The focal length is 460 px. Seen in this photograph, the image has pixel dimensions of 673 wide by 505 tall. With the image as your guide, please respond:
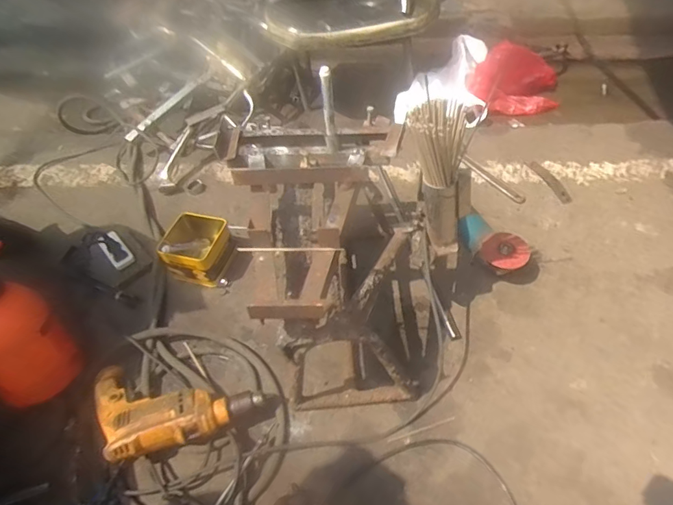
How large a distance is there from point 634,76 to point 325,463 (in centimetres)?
145.6

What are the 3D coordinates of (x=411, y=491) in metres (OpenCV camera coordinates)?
(0.116, 0.369, 0.700)

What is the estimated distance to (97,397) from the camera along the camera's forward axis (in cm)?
78.0

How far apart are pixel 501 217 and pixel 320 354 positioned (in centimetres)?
51.4

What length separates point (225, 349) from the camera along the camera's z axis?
866 millimetres

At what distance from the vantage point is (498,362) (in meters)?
0.814

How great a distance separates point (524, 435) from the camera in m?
0.731

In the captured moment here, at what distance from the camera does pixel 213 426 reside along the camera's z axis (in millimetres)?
739

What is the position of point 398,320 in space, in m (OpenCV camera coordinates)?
(0.124, 0.135, 0.895)

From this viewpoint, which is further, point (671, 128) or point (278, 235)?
point (671, 128)

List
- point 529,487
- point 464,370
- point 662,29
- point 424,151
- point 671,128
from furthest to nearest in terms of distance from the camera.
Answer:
point 662,29, point 671,128, point 464,370, point 529,487, point 424,151

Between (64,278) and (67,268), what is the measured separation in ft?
0.079

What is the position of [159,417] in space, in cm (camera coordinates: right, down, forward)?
(-27.4, 25.6, 72.6)

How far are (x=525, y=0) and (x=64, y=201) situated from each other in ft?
5.060

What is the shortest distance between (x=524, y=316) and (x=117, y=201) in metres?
0.993

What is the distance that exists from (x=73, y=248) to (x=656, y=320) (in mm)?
1215

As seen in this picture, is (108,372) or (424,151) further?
(108,372)

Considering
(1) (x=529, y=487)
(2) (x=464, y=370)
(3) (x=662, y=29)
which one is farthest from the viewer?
(3) (x=662, y=29)

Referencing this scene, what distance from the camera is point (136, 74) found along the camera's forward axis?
49.97 inches

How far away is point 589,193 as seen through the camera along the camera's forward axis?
3.405ft

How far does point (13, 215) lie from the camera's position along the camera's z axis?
116.0 centimetres

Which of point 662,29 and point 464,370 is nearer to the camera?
point 464,370

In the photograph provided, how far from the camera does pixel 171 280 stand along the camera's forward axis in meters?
0.967
